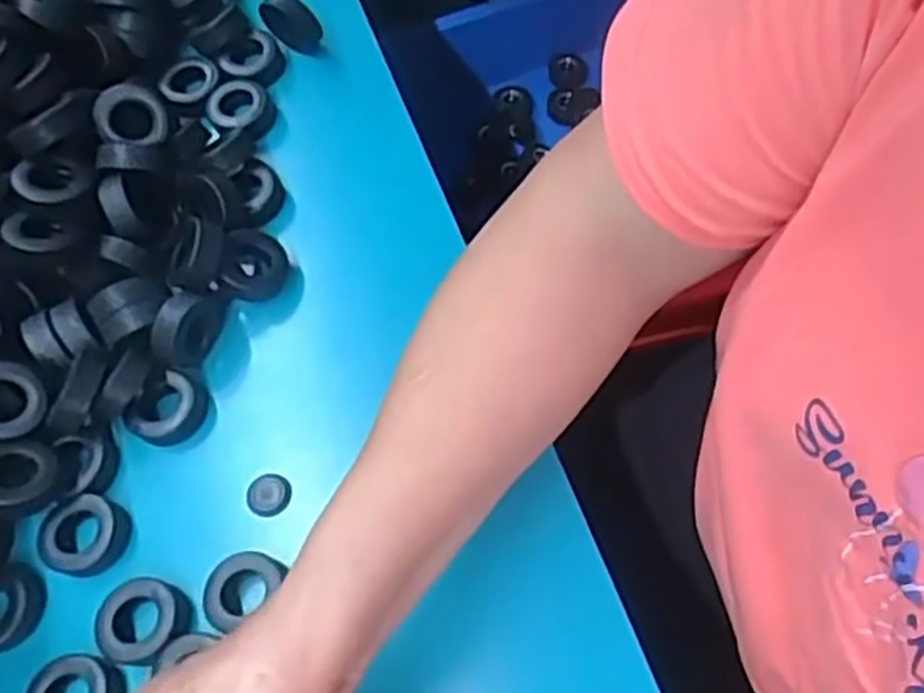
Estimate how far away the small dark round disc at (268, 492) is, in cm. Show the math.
Opposite edges: (246, 495), (291, 495)
Physical size ≈ 2.2 cm
Size in the image = 291 − 246 = 45 px
Focal length ≈ 870 px
Distance from the camera = focal length × physical size ÷ size in the image = 870 × 2.2 ÷ 45 = 42.5 cm
